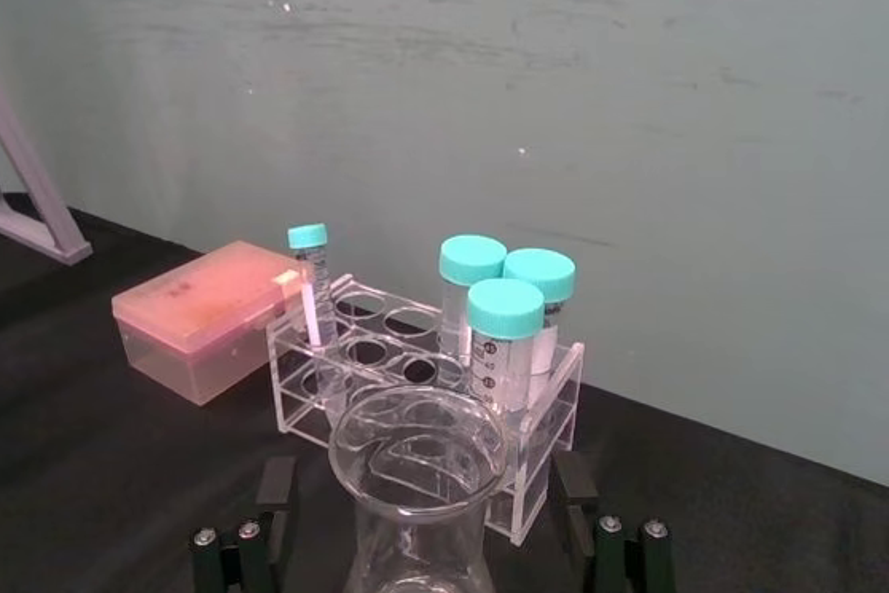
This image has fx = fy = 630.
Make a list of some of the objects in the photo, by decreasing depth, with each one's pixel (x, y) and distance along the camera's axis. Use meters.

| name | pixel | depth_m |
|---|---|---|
| pink plastic box | [196, 329] | 0.382 |
| pipette stand | [384, 338] | 0.353 |

